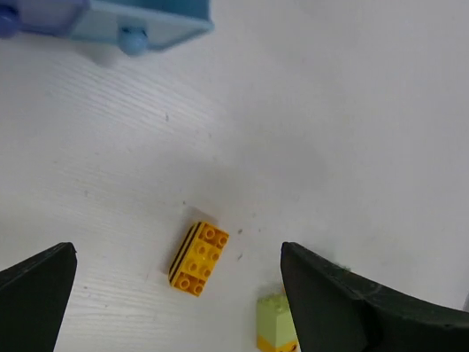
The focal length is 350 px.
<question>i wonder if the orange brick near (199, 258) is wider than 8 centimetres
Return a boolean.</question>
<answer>False</answer>
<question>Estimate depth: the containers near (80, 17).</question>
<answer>It's roughly 0.187 metres from the lens.</answer>
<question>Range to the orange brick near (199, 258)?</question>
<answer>Looks like 0.301 metres.</answer>
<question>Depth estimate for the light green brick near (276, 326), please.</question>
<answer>I'd estimate 0.349 metres.</answer>
